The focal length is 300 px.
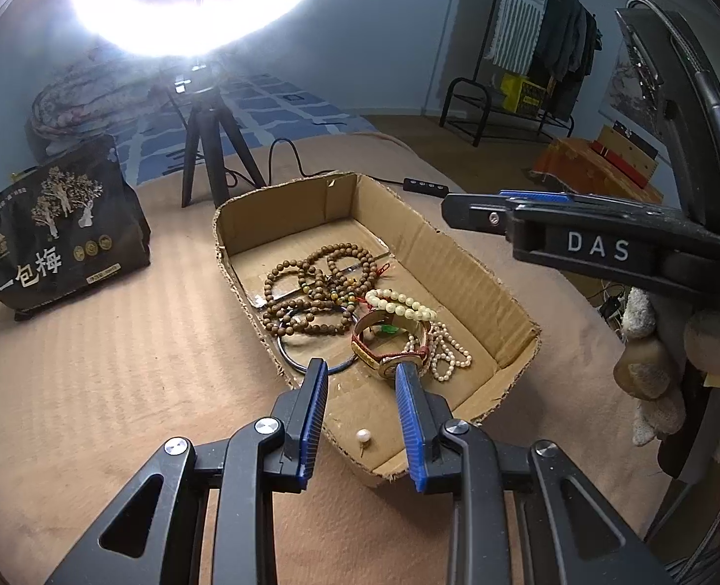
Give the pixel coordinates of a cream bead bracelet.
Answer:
(401, 304)

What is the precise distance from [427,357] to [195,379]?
0.595 ft

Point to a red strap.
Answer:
(384, 356)

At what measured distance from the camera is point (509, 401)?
0.750 feet

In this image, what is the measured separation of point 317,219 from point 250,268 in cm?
9.8

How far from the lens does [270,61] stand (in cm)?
116.1

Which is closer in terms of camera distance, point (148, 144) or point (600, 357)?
point (600, 357)

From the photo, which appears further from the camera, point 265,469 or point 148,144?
point 148,144

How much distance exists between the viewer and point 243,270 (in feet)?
0.91

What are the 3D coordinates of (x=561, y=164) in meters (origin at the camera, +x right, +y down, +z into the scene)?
(1.043, -0.662, 1.219)

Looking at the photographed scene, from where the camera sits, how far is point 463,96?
1570 millimetres

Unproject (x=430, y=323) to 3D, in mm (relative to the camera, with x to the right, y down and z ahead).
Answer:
(61, 27, 257)

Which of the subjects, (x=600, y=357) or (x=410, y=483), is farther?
(x=600, y=357)

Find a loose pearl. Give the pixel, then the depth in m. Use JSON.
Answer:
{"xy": [362, 437], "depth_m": 0.193}

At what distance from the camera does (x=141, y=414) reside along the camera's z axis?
0.582ft

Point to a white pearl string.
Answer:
(450, 356)

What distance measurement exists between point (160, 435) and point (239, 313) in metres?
0.13

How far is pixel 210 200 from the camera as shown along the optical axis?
1.197 ft

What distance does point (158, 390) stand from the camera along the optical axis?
19.4cm

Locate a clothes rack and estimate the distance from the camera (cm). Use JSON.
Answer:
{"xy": [476, 102], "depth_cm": 152.3}

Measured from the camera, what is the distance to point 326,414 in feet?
0.66

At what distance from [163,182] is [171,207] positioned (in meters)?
0.09

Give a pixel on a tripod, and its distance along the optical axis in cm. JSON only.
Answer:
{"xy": [212, 149], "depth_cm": 25.8}
